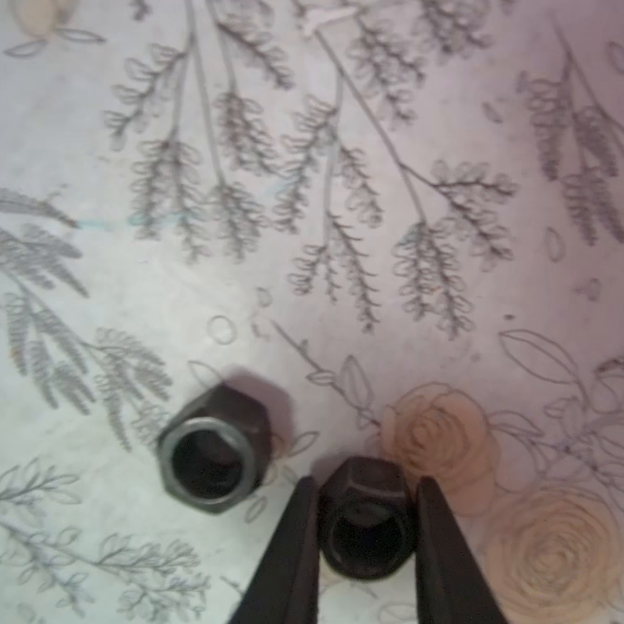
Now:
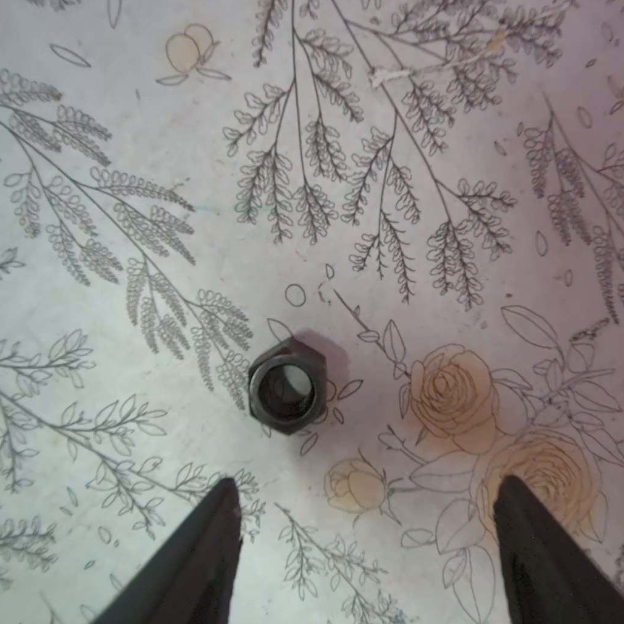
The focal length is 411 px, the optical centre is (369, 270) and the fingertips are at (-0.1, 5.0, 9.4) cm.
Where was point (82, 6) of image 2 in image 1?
out of view
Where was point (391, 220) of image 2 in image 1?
[342, 224]
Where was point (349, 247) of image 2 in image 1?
[288, 264]
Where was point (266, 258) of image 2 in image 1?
[178, 285]
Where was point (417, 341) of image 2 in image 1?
[386, 381]
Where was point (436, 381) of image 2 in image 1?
[414, 430]
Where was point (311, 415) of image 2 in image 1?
[242, 490]
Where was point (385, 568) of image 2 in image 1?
out of view
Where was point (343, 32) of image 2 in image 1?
out of view
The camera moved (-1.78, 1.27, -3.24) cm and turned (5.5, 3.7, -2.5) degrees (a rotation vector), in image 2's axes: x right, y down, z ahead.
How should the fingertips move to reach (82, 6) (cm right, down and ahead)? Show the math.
Match in image 1: out of view, so can't triangulate
Depth by eye ≈ 11.0 cm
Right of the camera ≈ -7.7 cm
Down from the camera ≈ -6.6 cm
Offset = (right, down, depth) − fingertips = (-7.7, -6.6, 11.0) − (-0.1, 5.0, 9.4) = (-7.6, -11.6, 1.6) cm
Between the fingers? no
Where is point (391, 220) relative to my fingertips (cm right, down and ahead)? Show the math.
Match in image 1: (342, 224)
Lens distortion: small
With the camera's turn undone = (342, 224) rotated by (-5.5, -3.7, 2.5) degrees = (317, 262)
Shift in x = 317 − 391 = -74 px
Pixels from centre = 317 − 369 = -52 px
Depth = (focal length × move right − pixels from centre × move ahead) / shift = (411 × (-1.78) − (-52) × (-3.24)) / (-74) = (-731.58 − 168.48) / (-74) = -900.06 / (-74) = 12.2 cm
Right of the camera = (x − centre x) × depth / focal length = (391 − 369) × 12.2 / 411 = 0.7 cm
Down from the camera = (y − centre y) × depth / focal length = (220 − 270) × 12.2 / 411 = -1.5 cm
Offset = (right, down, depth) − fingertips = (0.7, -1.5, 12.2) − (-0.1, 5.0, 9.4) = (0.8, -6.5, 2.8) cm
Between the fingers? no
